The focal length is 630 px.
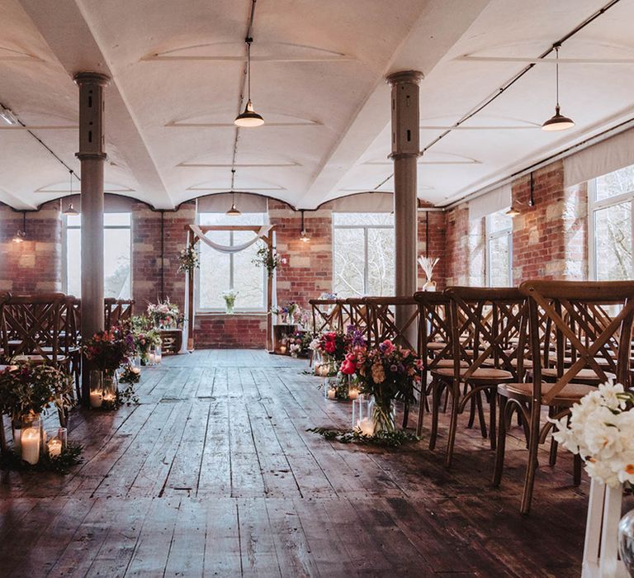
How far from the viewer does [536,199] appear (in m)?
10.2

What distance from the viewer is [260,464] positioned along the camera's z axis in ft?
11.3

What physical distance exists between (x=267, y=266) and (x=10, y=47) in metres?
7.87

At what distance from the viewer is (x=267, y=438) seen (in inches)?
162

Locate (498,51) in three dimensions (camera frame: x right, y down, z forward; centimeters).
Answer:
(174, -228, 605)

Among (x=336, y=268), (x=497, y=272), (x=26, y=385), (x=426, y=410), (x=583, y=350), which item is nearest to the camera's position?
(x=583, y=350)

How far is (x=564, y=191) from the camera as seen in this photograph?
9398 mm

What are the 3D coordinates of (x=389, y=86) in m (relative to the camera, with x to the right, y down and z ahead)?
(0.71, -1.98, 6.16)

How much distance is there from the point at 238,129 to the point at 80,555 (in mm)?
7592

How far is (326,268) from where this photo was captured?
14.2m

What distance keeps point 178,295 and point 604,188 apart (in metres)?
8.79

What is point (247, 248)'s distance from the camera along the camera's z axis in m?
13.9

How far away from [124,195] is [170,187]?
2246mm

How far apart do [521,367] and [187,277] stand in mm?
10622

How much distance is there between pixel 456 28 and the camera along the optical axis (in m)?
4.88

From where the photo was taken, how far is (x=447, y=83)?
271 inches

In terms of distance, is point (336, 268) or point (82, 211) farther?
point (336, 268)

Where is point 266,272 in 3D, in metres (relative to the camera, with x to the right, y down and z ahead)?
(-1.14, -0.36, 14.09)

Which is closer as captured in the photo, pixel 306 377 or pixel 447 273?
pixel 306 377

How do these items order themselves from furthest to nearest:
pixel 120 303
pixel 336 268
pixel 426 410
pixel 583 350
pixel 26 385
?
pixel 336 268 > pixel 120 303 > pixel 426 410 > pixel 26 385 > pixel 583 350

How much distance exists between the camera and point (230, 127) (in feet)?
29.1

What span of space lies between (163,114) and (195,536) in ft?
20.7

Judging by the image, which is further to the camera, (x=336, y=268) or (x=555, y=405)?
(x=336, y=268)
